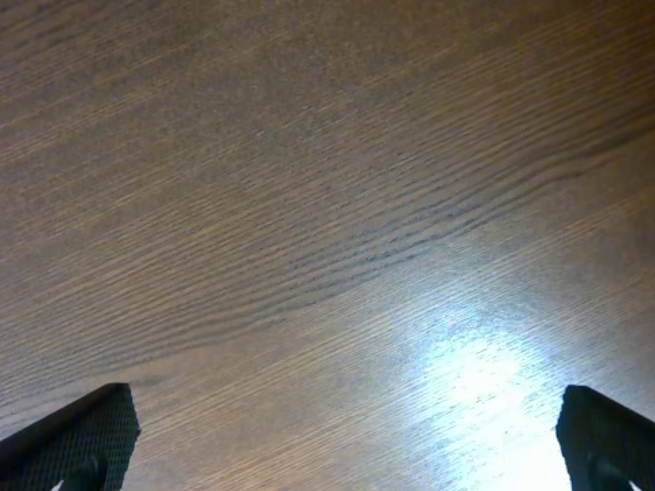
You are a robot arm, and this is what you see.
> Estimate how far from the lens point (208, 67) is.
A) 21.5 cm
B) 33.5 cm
A
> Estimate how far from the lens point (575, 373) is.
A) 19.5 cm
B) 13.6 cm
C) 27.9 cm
C
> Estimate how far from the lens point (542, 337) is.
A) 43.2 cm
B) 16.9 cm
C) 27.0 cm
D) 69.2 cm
C
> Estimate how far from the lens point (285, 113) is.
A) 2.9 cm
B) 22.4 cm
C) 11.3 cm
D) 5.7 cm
B
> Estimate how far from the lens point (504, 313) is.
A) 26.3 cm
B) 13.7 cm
A
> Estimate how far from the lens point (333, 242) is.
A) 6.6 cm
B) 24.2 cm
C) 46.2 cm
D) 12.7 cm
B
